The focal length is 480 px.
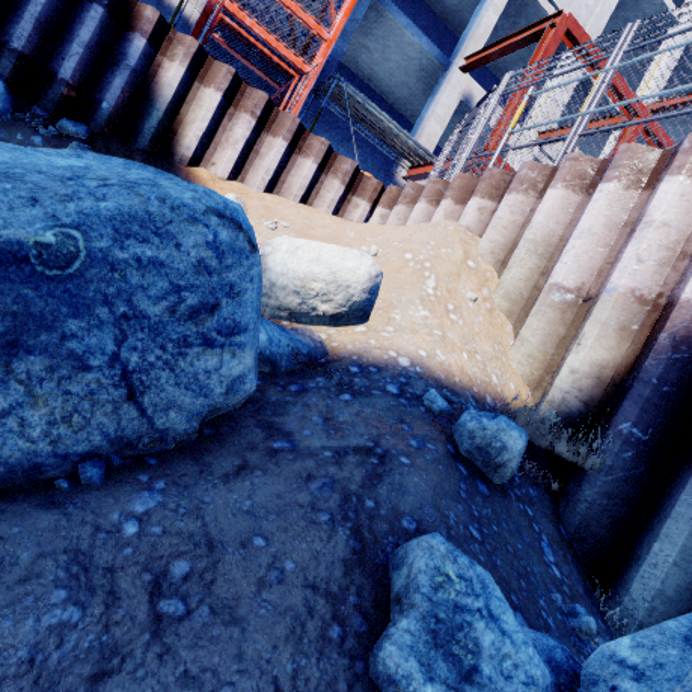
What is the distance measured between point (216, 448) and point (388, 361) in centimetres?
148

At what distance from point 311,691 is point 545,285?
3.59m

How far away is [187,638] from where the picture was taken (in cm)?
118

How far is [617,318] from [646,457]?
3.21 feet

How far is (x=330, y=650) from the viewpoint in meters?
1.27

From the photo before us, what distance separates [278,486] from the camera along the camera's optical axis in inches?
68.5

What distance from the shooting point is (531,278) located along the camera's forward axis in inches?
172

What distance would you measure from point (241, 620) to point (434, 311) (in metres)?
2.95

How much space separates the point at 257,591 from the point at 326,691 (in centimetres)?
30

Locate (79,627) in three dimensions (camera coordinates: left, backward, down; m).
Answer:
(0.65, -1.11, 0.69)

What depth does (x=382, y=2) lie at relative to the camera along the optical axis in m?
14.9

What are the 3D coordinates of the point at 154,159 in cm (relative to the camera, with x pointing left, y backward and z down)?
(231, -561, -224)

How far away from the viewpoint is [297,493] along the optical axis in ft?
5.67

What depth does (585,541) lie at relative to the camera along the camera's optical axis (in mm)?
3029

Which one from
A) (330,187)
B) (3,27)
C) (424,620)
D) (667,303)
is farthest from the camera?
(330,187)

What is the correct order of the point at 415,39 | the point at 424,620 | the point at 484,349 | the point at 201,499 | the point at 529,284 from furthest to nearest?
the point at 415,39 → the point at 529,284 → the point at 484,349 → the point at 201,499 → the point at 424,620

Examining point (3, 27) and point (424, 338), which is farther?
point (3, 27)

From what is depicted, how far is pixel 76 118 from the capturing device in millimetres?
5282

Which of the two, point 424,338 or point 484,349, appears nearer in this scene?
point 424,338

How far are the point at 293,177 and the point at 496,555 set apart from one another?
5.77 meters

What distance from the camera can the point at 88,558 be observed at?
49.5 inches

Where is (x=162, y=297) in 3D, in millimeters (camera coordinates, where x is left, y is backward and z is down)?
(623, -1571, -161)

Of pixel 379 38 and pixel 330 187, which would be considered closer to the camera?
pixel 330 187
